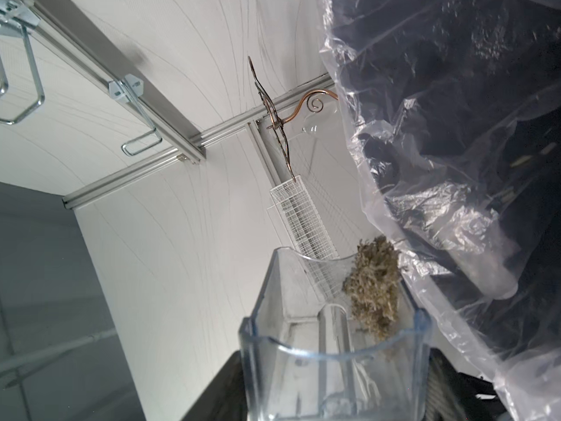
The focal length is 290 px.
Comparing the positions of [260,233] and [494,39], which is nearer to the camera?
[494,39]

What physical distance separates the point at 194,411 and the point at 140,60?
673 mm

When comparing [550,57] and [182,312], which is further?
[182,312]

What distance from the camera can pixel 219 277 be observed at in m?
0.85

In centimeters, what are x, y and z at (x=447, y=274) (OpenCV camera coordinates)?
(11.4, 4.1, 18.3)

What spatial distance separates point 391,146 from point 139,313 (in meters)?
0.86

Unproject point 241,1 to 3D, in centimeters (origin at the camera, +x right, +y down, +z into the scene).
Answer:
(-7.0, -37.3, 56.8)

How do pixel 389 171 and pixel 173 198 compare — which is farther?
pixel 173 198

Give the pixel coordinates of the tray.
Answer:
(334, 374)

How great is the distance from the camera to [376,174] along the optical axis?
0.22m

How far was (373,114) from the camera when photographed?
20.3cm

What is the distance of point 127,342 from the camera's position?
868 mm

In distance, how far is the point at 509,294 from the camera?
15.4 cm

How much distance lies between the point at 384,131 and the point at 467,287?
11.6 centimetres

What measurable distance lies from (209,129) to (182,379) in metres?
0.64

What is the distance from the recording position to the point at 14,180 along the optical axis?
2.527 ft

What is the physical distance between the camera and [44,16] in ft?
1.45

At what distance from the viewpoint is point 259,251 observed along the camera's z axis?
84.0 cm
